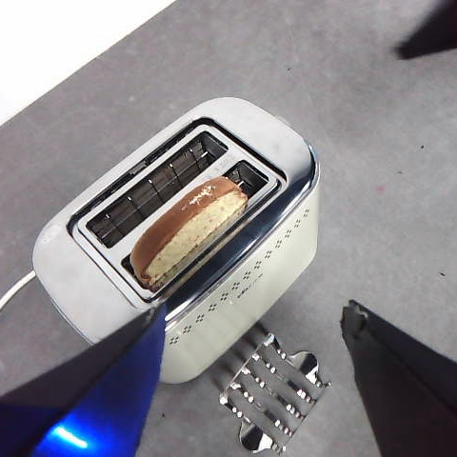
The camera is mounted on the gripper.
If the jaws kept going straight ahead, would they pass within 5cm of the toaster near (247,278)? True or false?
false
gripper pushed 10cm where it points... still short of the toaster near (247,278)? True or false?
true
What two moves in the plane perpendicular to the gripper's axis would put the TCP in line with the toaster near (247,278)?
left by 0.7cm and down by 10.1cm
